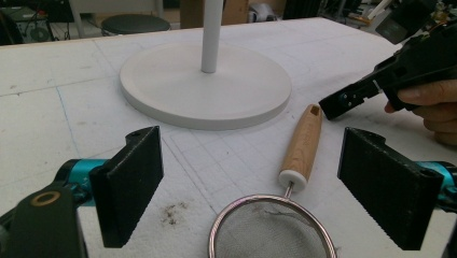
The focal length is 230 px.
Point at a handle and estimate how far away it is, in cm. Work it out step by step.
Location: (299, 159)
Edge pixels: (290, 142), (316, 151)
Size in the image = sqrt((316 - 290)**2 + (151 - 142)**2) = 28 px
Actual size ~ 2.2 cm
Depth = focal length * actual size / size in the image = 230 * 2.2 / 28 = 18.1 cm
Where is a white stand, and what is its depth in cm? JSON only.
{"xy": [204, 99], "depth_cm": 24.6}
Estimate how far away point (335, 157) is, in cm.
21.3
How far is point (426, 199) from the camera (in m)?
0.06
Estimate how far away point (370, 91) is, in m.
0.23
